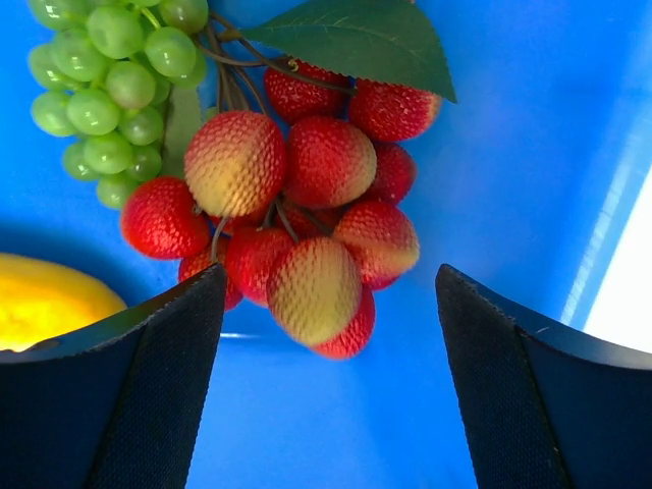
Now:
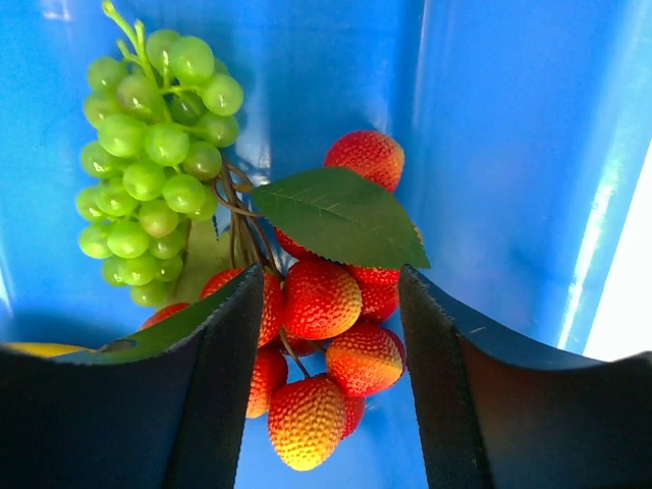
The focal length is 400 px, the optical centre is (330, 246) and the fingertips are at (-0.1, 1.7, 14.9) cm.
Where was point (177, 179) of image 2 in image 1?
[161, 33]
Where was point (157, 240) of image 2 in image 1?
[130, 119]
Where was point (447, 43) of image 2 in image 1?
out of view
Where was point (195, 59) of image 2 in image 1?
out of view
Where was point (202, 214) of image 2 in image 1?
[189, 80]
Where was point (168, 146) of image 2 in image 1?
out of view
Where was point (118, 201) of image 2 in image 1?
[82, 59]
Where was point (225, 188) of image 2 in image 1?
[209, 40]
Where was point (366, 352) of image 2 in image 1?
[377, 241]
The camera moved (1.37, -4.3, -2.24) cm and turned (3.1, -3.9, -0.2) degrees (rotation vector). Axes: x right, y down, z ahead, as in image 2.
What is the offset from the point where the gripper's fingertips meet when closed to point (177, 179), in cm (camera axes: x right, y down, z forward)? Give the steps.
Match in image 1: (161, 33)
Lens distortion: small
With the camera's turn undone = (161, 33) rotated by (-3.1, 3.9, 0.2) degrees = (197, 64)
Shift in y = 64 - 179 = -115 px
Pixels from centre = 64 - 246 = -182 px
Depth = (focal length * move down - pixels from centre * move ahead) / shift = (400 * (-4.3) - (-182) * (-2.24)) / (-115) = (-1720 - 407.68) / (-115) = -2127.68 / (-115) = 18.5 cm
Right of the camera = (x - centre x) * depth / focal length = (177 - 330) * 18.5 / 400 = -7.1 cm
Down from the camera = (y - centre y) * depth / focal length = (179 - 246) * 18.5 / 400 = -3.1 cm
Offset = (right, down, depth) - fingertips = (-7.1, -3.1, 18.5) - (-0.1, 1.7, 14.9) = (-7.0, -4.8, 3.6) cm
Would the fingertips close on that exact spot? no
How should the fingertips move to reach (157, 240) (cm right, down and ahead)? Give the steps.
Match in image 1: (130, 119)
Lens distortion: small
With the camera's turn undone = (130, 119) rotated by (-3.1, 3.9, 0.2) degrees = (166, 145)
Shift in y = 145 - 240 = -95 px
Pixels from centre = 145 - 246 = -101 px
Depth = (focal length * move down - pixels from centre * move ahead) / shift = (400 * (-4.3) - (-101) * (-2.24)) / (-95) = (-1720 - 226.24) / (-95) = -1946.24 / (-95) = 20.5 cm
Right of the camera = (x - centre x) * depth / focal length = (157 - 330) * 20.5 / 400 = -8.9 cm
Down from the camera = (y - centre y) * depth / focal length = (240 - 246) * 20.5 / 400 = -0.3 cm
Offset = (right, down, depth) - fingertips = (-8.9, -0.3, 20.5) - (-0.1, 1.7, 14.9) = (-8.8, -2.0, 5.6) cm
Would the fingertips close on that exact spot? no
